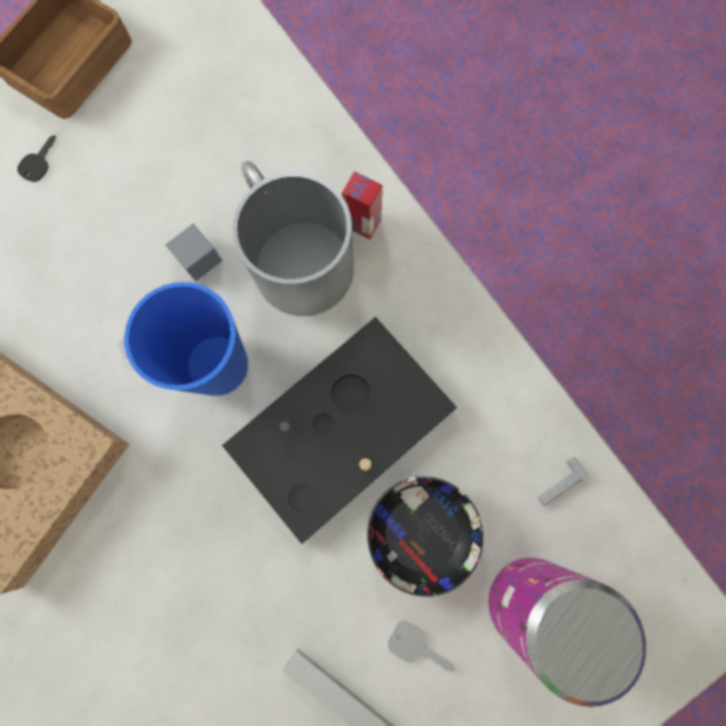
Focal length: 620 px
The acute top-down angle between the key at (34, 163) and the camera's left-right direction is 61 deg.
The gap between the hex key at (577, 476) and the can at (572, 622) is 0.04 meters.
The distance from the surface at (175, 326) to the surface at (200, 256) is 0.07 meters.
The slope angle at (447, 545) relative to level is 0 deg.
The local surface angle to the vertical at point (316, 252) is 90 deg.
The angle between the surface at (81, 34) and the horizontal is 0 deg.
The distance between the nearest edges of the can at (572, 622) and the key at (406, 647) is 0.04 meters.
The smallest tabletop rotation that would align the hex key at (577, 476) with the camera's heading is 59 deg.
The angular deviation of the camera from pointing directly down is 11 deg.
